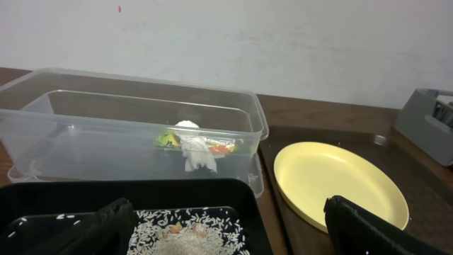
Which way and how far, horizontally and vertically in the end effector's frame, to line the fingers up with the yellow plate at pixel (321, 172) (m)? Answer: right by 0.150, down by 0.154
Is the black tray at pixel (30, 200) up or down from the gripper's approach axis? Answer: down
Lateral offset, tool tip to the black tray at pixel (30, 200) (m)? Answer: left by 0.204
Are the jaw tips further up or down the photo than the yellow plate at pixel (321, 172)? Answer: down
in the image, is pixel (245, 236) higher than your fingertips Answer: no
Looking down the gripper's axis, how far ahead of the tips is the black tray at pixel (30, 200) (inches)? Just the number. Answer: 4.2
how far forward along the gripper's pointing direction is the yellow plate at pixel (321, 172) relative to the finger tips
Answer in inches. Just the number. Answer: 9.0
